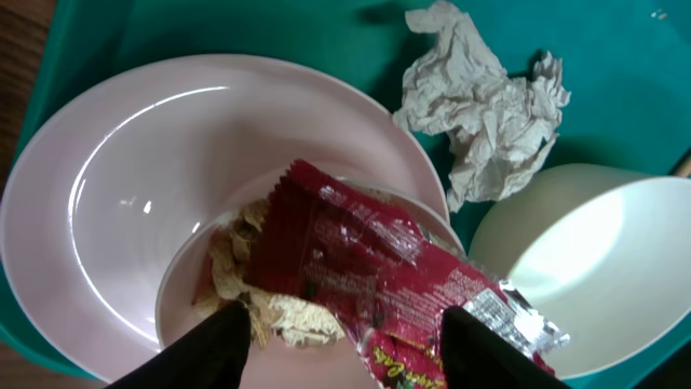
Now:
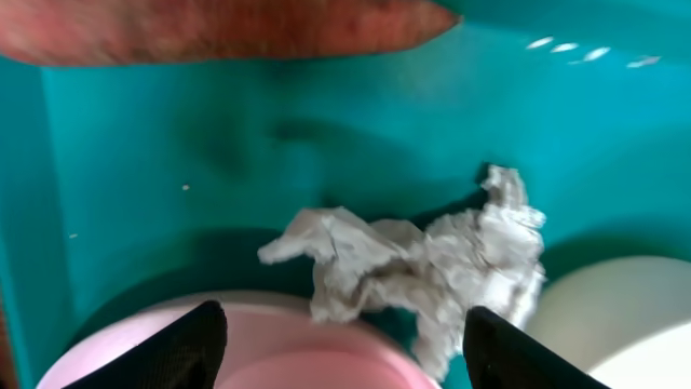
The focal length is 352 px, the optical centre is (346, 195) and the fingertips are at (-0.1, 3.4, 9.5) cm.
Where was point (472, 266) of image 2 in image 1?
[523, 112]
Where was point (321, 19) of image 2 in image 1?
out of view
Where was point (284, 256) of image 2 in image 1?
[425, 25]
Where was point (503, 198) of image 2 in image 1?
[549, 75]
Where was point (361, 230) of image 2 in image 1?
[478, 37]
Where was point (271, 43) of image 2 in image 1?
out of view
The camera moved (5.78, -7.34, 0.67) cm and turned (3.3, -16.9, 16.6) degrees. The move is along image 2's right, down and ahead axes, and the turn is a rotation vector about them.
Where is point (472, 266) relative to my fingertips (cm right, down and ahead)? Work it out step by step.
Match in image 1: (523, 112)
Lens distortion: small
Corrected for the turn = (523, 112) rotated by (-3.3, 16.9, -16.6) degrees = (636, 45)
Shift in y = 45 - 266 = -221 px
Pixels from centre = 45 - 195 = -150 px
Depth = (focal length · move down - pixels from centre · move ahead) / shift = (352 · (-7.34) - (-150) · 0.67) / (-221) = (-2583.68 - (-100.5)) / (-221) = -2483.18 / (-221) = 11.2 cm
Right of the camera = (x - centre x) · depth / focal length = (472 - 346) · 11.2 / 352 = 4.0 cm
Down from the camera = (y - centre y) · depth / focal length = (266 - 195) · 11.2 / 352 = 2.3 cm
Offset = (right, down, depth) - fingertips = (4.0, 2.3, 11.2) - (-0.1, 3.4, 9.5) = (4.1, -1.1, 1.7) cm
Between the fingers? no
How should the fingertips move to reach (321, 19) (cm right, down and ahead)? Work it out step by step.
Match in image 1: out of view, so can't triangulate
Estimated depth ≈ 9.1 cm
Right of the camera = (x - centre x) · depth / focal length = (321 - 346) · 9.1 / 352 = -0.6 cm
Down from the camera = (y - centre y) · depth / focal length = (19 - 195) · 9.1 / 352 = -4.5 cm
Offset = (right, down, depth) - fingertips = (-0.6, -4.5, 9.1) - (-0.1, 3.4, 9.5) = (-0.5, -7.9, -0.4) cm
Between the fingers? no
